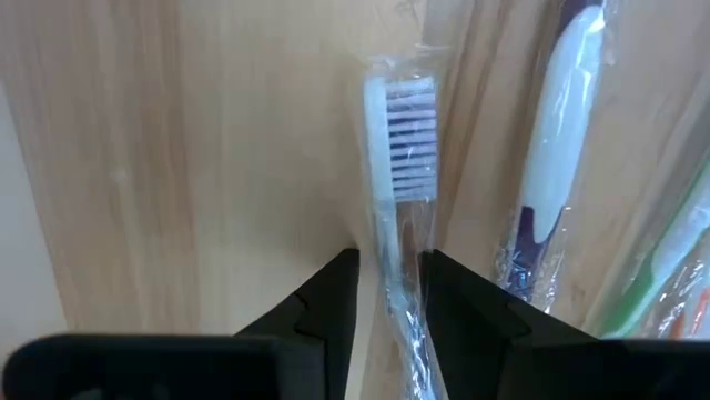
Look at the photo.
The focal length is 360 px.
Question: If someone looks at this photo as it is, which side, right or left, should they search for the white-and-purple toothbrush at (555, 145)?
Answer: right

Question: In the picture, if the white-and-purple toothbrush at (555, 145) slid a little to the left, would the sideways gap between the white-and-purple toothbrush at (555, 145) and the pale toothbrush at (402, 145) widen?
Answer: no

